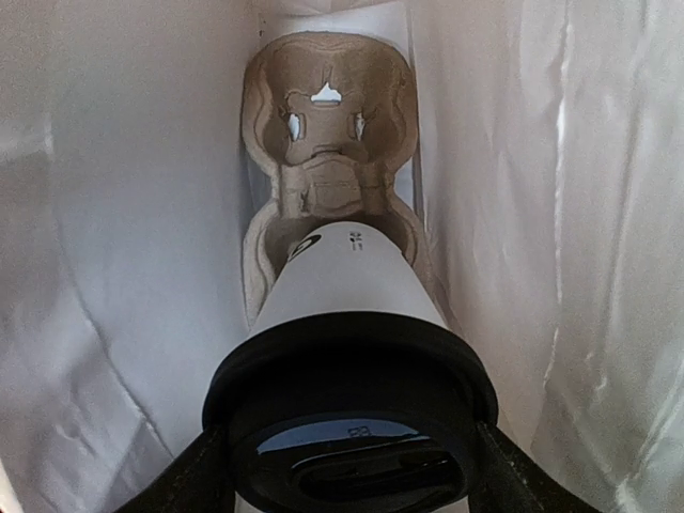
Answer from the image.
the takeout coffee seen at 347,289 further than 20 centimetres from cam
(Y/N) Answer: N
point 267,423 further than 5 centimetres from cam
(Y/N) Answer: Y
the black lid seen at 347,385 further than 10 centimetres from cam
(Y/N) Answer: N
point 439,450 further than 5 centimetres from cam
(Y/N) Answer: Y
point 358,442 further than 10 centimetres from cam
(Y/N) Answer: N
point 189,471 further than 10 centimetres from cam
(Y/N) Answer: N
